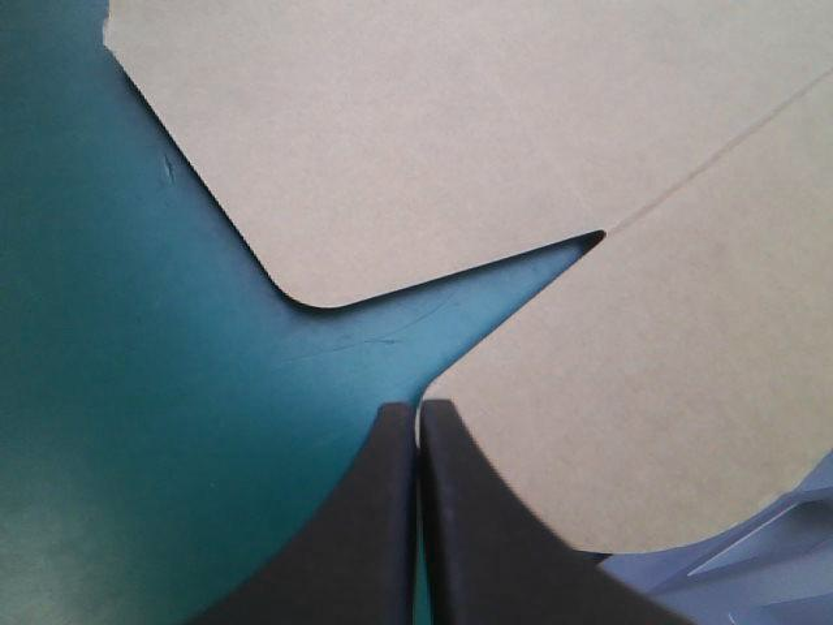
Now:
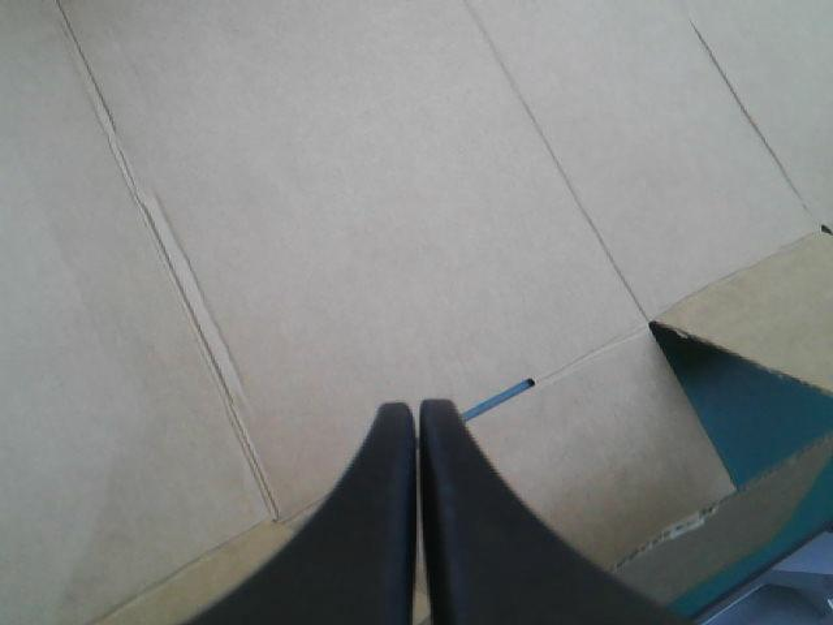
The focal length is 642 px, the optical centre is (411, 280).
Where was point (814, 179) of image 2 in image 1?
out of view
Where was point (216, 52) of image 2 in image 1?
out of view
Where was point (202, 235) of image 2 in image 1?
out of view
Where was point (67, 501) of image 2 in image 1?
out of view
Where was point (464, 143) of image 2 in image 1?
out of view
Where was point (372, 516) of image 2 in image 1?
on the gripper
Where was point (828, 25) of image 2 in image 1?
out of view
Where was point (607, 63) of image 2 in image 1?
out of view
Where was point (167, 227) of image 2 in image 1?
out of view
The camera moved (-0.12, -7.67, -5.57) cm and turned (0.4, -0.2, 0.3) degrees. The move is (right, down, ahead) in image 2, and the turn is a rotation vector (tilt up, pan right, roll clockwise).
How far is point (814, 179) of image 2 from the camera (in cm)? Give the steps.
In image 1: out of view, so can't triangulate
Estimated depth ≈ 31.7 cm
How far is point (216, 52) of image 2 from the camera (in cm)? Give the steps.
In image 1: out of view, so can't triangulate
Estimated depth ≈ 28.9 cm
